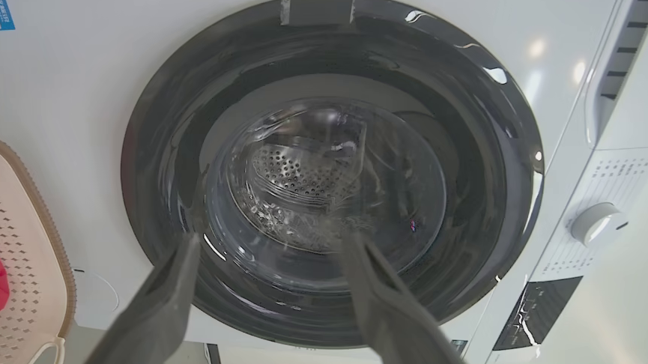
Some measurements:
[request] Give me the depth of the spot at (x=252, y=3). I need it in centimeters.
[reply] 33.5cm.
[request] Please tell me the depth of the spot at (x=330, y=151) as seen from the camera. I need it in centimeters.
[reply] 46.9cm.
[request] i need the depth for the spot at (x=14, y=59)
I need it in centimeters.
[reply] 36.3cm.
[request] For the log: distance between the spot at (x=222, y=222) and the spot at (x=14, y=59) (centimeters)?
[reply] 30.9cm.
[request] whats closer to the camera the spot at (x=222, y=222) or the spot at (x=227, y=332)
[reply] The spot at (x=222, y=222).
[request] The spot at (x=432, y=80) is it farther from camera than the spot at (x=231, y=136)? (yes/no)
[reply] No.
